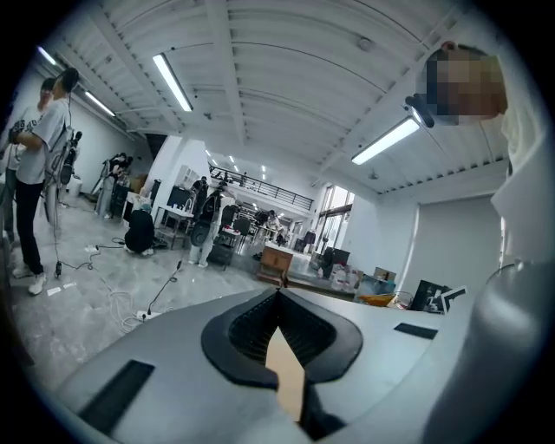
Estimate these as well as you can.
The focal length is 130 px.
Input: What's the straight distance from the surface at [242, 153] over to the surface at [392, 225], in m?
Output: 4.14 m
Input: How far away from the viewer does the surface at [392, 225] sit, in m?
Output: 2.63 m
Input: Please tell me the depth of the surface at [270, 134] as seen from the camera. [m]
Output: 2.56 m
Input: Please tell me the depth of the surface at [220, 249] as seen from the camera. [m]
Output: 2.78 m
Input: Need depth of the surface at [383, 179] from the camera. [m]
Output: 2.60 m
